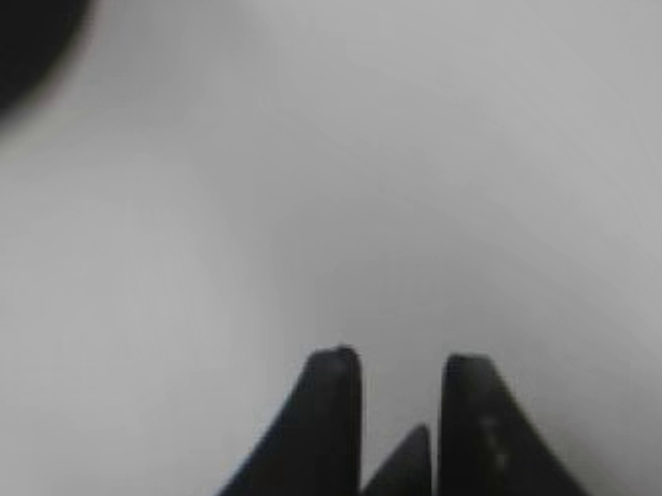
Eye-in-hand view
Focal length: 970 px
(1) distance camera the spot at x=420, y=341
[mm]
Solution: Its depth is about 206 mm.
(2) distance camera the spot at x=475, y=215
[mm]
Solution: Its depth is about 211 mm.
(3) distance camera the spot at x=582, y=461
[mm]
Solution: Its depth is about 201 mm.
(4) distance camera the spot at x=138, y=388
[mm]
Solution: Its depth is about 206 mm.
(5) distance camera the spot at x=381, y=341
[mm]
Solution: Its depth is about 206 mm.
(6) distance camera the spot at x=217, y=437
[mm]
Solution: Its depth is about 204 mm.
